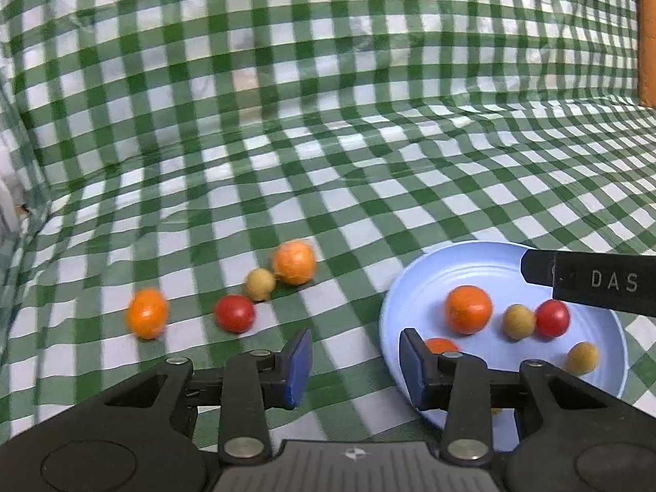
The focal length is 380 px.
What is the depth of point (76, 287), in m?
0.30
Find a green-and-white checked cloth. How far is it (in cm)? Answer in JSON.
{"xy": [208, 85], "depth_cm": 47.3}
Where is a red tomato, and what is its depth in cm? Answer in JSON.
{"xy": [233, 310], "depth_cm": 28.7}
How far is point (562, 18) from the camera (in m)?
0.63
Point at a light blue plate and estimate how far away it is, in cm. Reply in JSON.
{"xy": [489, 264], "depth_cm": 33.7}
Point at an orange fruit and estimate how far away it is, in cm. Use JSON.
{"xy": [469, 308], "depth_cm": 27.5}
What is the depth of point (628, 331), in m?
0.28
